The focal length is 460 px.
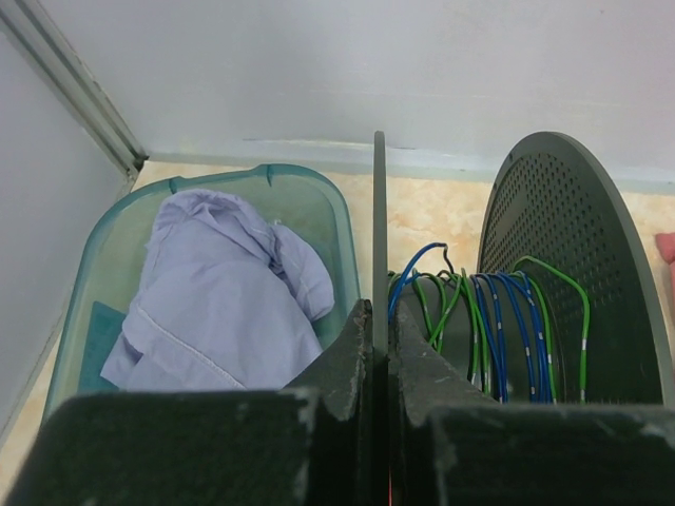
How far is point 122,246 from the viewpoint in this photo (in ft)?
1.557

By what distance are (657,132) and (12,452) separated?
0.725 meters

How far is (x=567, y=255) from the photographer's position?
0.147 meters

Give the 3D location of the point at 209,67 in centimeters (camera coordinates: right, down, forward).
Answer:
(-14.0, -20.5, 51.8)

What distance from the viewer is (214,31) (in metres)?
0.474

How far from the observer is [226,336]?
377 mm

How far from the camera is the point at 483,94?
473 mm

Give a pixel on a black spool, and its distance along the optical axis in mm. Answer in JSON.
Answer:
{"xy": [572, 264], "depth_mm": 145}

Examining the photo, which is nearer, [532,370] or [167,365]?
[532,370]

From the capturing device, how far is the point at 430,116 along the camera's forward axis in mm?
515

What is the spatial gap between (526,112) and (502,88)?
0.044m

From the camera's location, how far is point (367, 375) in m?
0.086

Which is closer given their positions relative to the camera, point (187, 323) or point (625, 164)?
point (187, 323)

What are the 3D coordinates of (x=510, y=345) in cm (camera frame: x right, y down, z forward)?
(6.0, 3.2, 15.1)

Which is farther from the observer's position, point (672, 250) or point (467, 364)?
point (672, 250)

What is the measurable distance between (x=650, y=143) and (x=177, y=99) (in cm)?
55.3

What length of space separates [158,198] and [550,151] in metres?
0.411

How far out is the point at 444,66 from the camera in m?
0.456
